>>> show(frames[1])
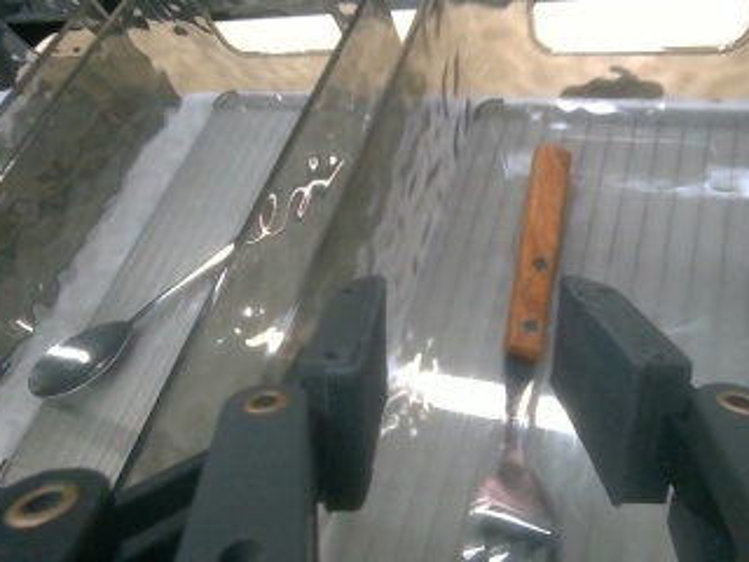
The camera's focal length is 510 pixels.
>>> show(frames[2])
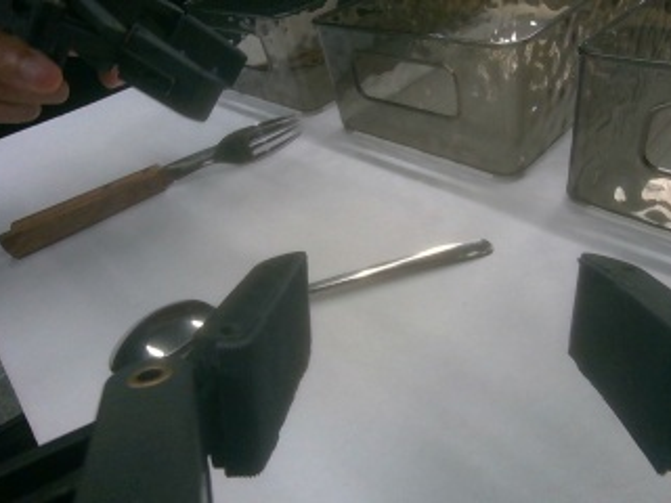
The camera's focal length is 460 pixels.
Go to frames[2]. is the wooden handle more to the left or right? left
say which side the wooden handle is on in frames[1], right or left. right
